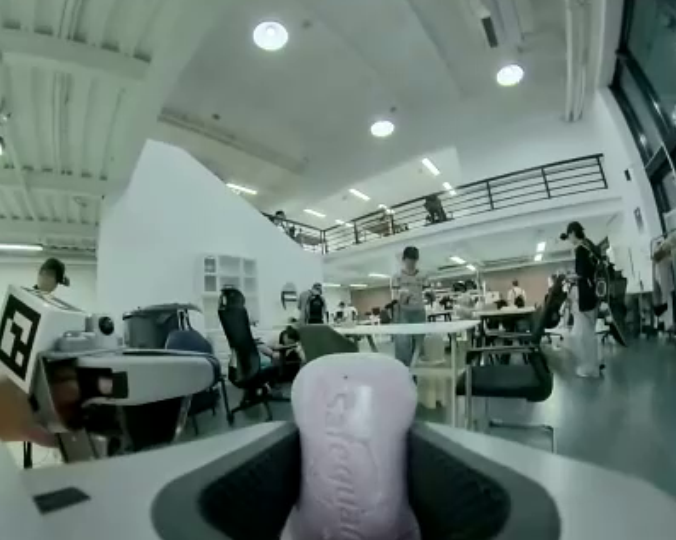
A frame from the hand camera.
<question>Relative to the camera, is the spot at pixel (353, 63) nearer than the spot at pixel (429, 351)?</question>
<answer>no</answer>
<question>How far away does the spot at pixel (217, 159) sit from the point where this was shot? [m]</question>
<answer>7.15</answer>
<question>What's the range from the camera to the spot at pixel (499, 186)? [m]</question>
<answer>5.18</answer>
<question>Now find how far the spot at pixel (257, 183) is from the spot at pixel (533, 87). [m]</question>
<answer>8.45</answer>
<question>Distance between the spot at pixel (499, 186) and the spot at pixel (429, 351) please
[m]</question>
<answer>5.13</answer>
